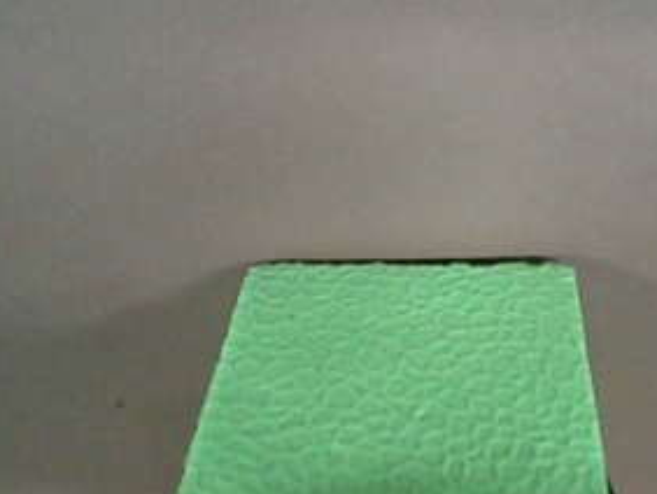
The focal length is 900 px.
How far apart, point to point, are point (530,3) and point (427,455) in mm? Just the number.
73

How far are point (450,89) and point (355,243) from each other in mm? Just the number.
35

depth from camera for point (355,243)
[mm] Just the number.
169

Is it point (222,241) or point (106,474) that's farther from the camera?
point (106,474)

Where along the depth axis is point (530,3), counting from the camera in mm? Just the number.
144

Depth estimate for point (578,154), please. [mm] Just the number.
156

